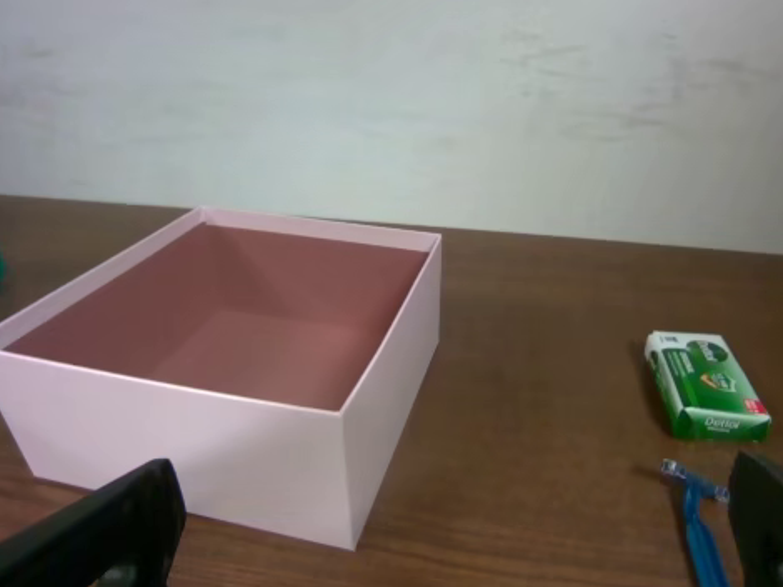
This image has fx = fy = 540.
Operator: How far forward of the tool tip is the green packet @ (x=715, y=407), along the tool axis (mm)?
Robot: Approx. 203mm
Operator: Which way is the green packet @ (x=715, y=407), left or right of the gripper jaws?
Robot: Right
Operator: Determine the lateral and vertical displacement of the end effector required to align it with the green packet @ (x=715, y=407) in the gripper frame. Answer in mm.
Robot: Right: 169mm, then down: 134mm
